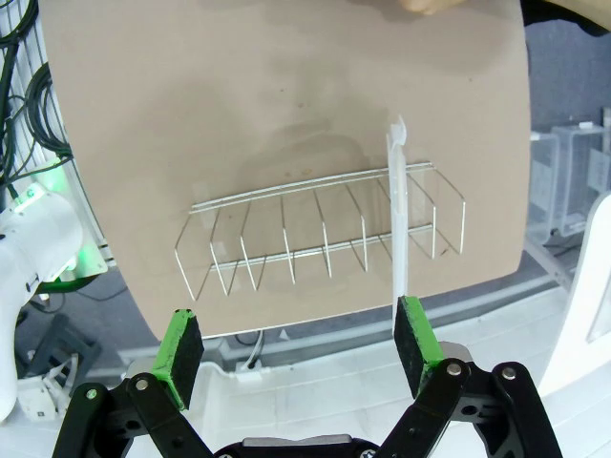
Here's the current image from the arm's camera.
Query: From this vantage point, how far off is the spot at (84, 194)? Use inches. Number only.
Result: 20.7
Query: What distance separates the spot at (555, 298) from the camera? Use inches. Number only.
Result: 66.4
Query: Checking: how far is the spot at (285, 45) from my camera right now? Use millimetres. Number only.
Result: 342
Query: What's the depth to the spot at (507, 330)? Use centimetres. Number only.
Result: 161.1
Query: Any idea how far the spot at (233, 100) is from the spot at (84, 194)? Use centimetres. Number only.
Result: 36.1
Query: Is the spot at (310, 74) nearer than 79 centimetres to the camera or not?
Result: yes
